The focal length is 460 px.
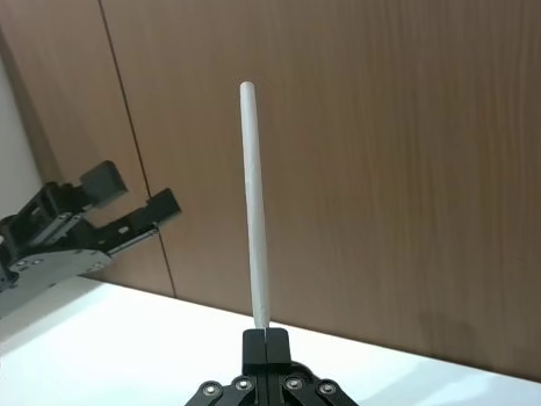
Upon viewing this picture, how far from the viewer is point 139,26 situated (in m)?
0.62

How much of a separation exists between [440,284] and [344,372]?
147mm

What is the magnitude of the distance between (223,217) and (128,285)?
1.128 feet

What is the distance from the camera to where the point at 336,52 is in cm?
47.3

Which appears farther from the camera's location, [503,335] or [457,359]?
[457,359]

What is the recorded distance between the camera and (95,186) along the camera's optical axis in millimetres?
217

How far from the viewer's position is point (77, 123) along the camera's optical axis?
793mm

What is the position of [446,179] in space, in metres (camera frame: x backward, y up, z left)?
(-0.450, 0.022, -0.167)

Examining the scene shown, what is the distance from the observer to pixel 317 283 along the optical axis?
0.59m

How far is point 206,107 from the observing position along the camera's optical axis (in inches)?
23.72

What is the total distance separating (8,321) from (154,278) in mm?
282

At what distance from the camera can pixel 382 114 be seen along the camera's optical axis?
0.47 m

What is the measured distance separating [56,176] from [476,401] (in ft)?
2.70

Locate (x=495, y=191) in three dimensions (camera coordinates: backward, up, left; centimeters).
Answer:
(-42.7, 0.9, -20.2)

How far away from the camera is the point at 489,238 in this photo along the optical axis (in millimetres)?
444

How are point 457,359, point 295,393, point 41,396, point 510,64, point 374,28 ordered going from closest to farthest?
point 295,393 < point 510,64 < point 374,28 < point 457,359 < point 41,396

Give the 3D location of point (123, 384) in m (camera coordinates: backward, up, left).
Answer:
(-0.562, -0.235, 0.190)

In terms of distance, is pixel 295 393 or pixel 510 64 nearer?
pixel 295 393

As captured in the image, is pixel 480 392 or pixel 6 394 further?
pixel 6 394

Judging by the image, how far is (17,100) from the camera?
2.925 feet

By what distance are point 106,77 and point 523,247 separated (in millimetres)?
604

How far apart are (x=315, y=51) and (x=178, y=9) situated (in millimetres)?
202

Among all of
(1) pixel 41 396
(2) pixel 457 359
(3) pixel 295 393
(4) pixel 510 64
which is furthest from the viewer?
(1) pixel 41 396
